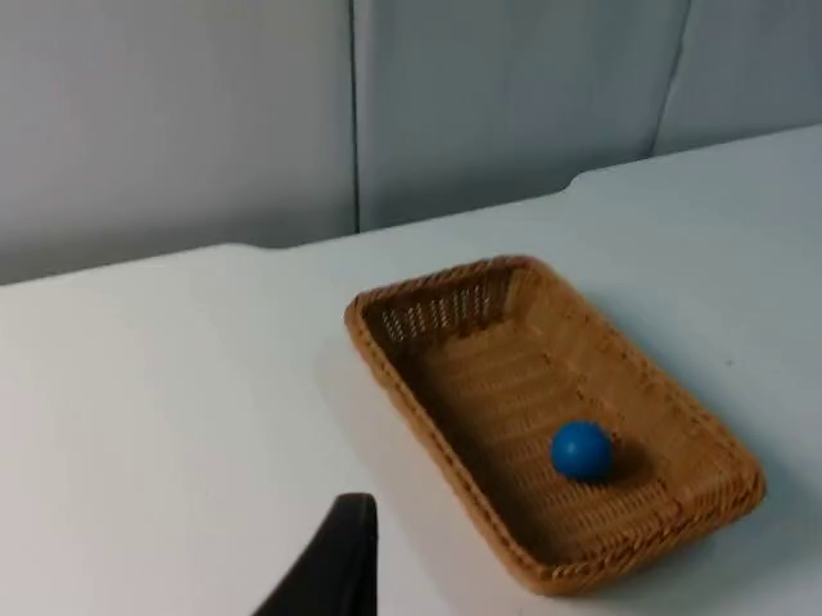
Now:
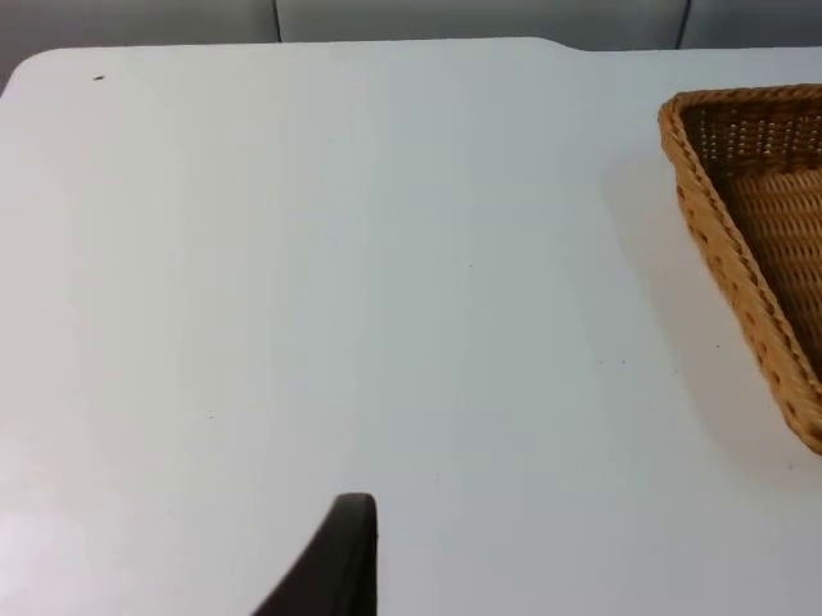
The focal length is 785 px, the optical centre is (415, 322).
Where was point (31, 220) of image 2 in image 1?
out of view
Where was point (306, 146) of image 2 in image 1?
[9, 407]
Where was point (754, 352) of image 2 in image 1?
[466, 513]
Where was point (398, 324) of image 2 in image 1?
[137, 583]
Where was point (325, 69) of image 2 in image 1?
[19, 317]
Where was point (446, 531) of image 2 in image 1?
out of view
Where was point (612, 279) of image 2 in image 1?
[338, 475]
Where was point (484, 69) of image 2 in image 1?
[185, 286]
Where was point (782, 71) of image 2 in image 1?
[446, 240]
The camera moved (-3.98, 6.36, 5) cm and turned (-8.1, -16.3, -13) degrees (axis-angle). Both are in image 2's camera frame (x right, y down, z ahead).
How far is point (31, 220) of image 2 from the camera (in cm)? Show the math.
Same point in image 1: out of view, so can't triangulate
Depth by eye: about 57.3 cm
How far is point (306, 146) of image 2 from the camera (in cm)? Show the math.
Same point in image 1: (9, 407)
Lens distortion: small
Without the rotation = (9, 407) rotated by (8.1, 16.3, 13) degrees = (264, 232)
Shift in y = 232 - 146 = 86 px
Pixels from centre = 232 - 322 = -90 px
Depth = (focal length * move down - pixels from centre * move ahead) / shift = (785 * 6.36 - (-90) * 5) / 86 = (4992.6 - (-450)) / 86 = 5442.6 / 86 = 63.3 cm
